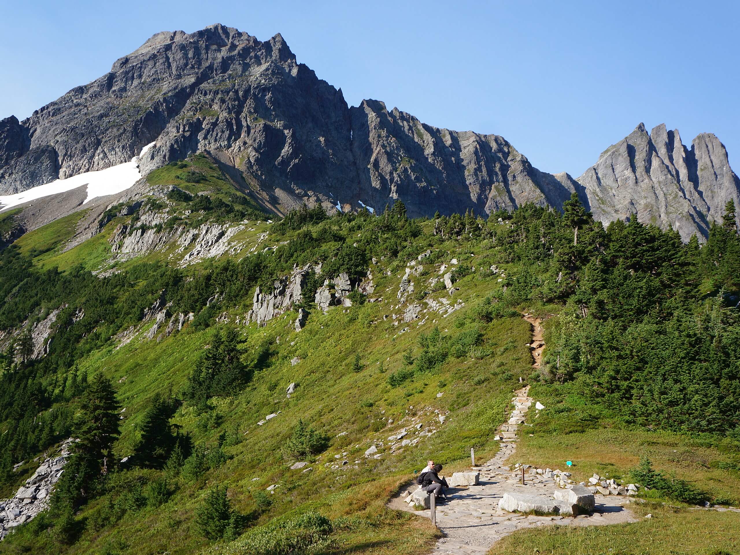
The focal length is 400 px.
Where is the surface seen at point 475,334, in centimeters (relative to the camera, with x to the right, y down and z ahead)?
(1021, 553, 3878)

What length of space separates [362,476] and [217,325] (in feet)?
198

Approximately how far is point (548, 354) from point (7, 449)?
2947 inches

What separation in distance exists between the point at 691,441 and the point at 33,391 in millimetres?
98737

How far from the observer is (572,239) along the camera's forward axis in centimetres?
5947

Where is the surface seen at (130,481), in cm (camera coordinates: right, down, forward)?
(-2465, 2096, 4134)

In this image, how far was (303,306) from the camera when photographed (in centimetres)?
6912

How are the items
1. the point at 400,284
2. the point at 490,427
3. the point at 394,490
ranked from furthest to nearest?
1. the point at 400,284
2. the point at 490,427
3. the point at 394,490

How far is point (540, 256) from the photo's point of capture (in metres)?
58.3

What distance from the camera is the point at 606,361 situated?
28.7m

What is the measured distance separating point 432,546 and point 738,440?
822 inches

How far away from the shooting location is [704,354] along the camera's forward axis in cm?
2648

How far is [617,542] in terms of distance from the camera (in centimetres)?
1212

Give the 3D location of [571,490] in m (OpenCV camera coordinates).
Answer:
(7.76, 8.22, 15.51)

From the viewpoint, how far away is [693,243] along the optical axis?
247ft

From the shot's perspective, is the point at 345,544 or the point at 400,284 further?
the point at 400,284

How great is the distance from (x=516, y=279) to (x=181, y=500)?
40574 mm

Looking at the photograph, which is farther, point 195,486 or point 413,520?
point 195,486

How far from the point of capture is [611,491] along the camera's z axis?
17250 millimetres

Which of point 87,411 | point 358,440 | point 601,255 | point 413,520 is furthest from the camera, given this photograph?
point 601,255

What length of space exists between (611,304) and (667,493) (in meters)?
26.7

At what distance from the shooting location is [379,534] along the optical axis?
14.0 metres

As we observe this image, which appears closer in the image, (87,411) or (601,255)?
(87,411)
